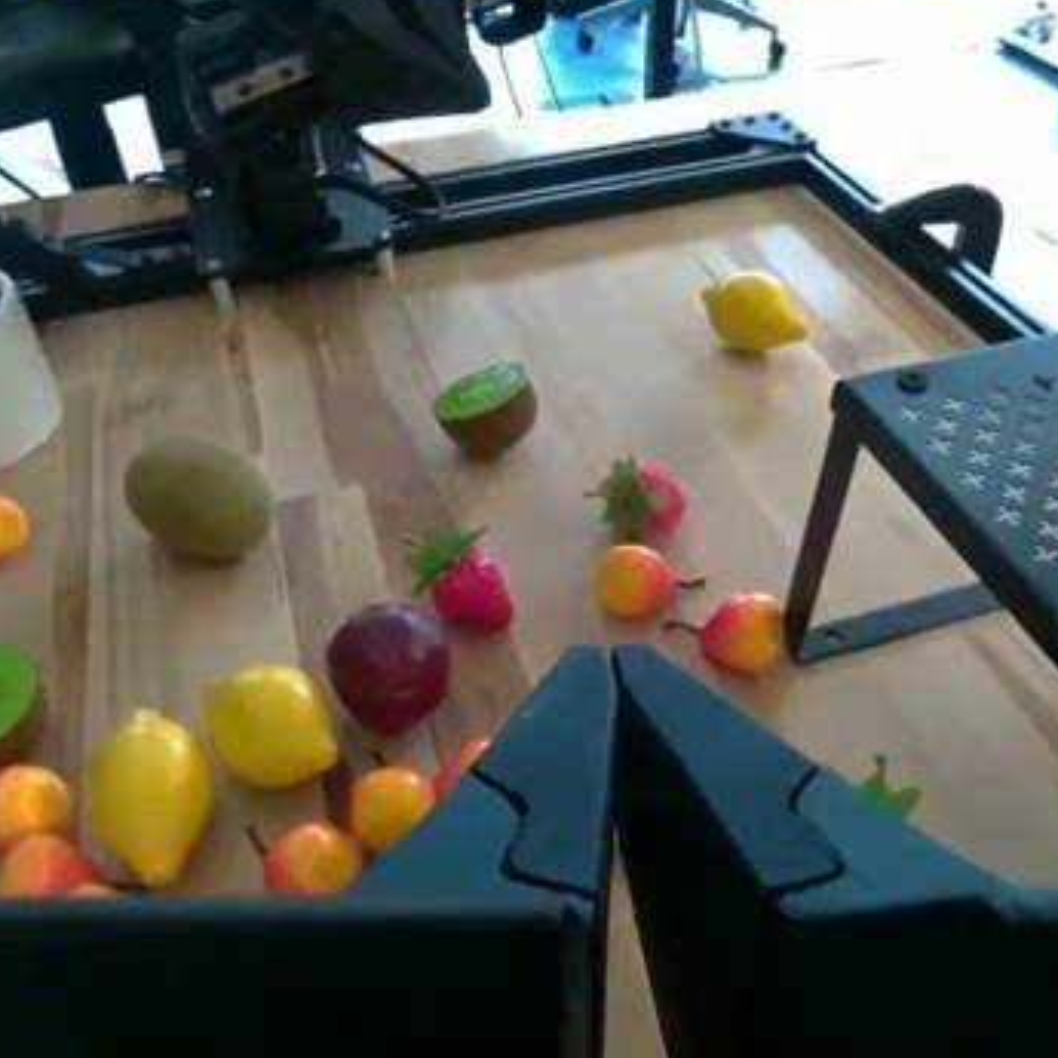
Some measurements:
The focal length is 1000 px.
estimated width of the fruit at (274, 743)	44 mm
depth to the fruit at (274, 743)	352 mm
